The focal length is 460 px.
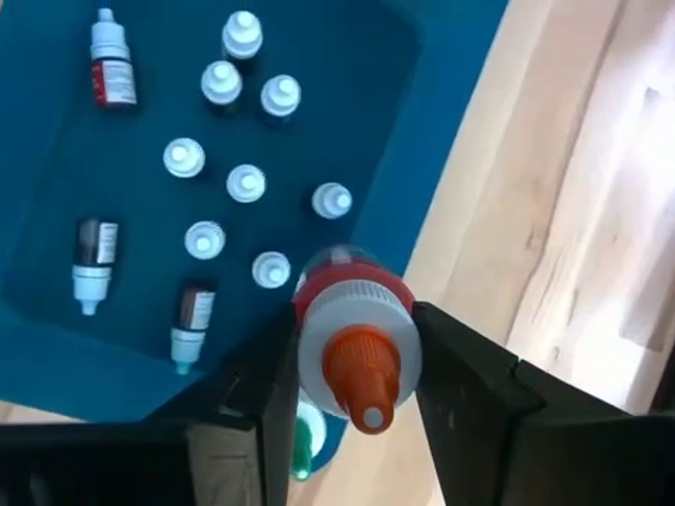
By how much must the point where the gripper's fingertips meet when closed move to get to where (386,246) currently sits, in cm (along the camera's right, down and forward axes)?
(1.9, -2.2, 13.0)

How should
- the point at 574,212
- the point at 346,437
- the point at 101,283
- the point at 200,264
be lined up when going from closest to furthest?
the point at 101,283 → the point at 200,264 → the point at 346,437 → the point at 574,212

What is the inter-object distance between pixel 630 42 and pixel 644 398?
0.245 metres

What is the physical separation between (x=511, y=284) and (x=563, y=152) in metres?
0.091

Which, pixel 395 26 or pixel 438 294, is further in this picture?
pixel 438 294

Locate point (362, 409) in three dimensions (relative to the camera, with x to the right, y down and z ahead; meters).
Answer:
(0.004, 0.027, 0.079)

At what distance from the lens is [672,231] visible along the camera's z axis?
1.074ft

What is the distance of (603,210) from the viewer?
311 millimetres

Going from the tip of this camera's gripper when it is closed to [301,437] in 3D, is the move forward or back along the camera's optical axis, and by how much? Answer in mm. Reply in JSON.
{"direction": "forward", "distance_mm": 54}

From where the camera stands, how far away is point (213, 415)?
0.192 ft

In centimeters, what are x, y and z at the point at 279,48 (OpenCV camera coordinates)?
(-3.2, -11.1, 24.5)

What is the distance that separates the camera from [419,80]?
26.3 cm

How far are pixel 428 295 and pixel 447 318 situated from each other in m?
0.190

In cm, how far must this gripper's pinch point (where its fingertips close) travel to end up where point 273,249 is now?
15.1

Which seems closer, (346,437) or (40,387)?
(40,387)

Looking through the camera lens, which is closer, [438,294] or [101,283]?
[101,283]

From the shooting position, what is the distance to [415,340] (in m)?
0.094

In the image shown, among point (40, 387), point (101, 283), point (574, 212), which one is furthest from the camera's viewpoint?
point (574, 212)

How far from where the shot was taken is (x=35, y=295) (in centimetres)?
22.6

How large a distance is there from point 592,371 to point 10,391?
341 millimetres

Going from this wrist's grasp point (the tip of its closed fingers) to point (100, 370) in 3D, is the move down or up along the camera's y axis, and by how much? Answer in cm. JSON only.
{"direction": "down", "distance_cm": 4.2}

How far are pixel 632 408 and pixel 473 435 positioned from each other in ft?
1.084

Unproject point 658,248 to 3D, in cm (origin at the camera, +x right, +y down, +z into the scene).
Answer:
(22.4, -0.3, 32.5)

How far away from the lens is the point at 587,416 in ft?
0.195

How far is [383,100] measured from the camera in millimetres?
262

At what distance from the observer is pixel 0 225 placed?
0.208m

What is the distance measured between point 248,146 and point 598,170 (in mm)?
229
